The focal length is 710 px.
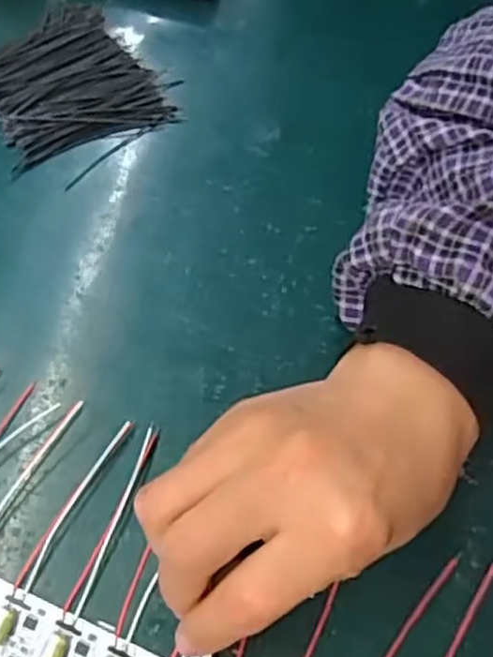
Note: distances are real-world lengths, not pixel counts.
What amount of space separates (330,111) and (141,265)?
0.15 m

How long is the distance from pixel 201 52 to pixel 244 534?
0.30m

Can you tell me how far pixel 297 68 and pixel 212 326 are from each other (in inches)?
7.21

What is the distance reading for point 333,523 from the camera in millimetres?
221

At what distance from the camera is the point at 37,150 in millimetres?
370

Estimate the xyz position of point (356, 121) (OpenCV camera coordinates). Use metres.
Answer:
(0.058, -0.115, 0.405)

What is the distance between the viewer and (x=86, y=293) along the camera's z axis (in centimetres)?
33.7

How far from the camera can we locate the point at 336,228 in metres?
0.37

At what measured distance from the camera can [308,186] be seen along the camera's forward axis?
378 millimetres

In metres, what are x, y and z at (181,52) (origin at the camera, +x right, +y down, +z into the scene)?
(-0.040, -0.164, 0.413)

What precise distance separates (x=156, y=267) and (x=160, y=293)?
0.050 ft

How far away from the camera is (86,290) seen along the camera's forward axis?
338 millimetres

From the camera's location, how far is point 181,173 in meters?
0.37

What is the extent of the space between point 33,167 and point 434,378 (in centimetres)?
23.1

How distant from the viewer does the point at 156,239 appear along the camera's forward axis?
1.159 ft

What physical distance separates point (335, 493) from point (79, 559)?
121mm

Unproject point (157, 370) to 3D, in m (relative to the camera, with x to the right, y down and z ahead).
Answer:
(-0.042, 0.019, 0.322)

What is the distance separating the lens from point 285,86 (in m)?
0.41
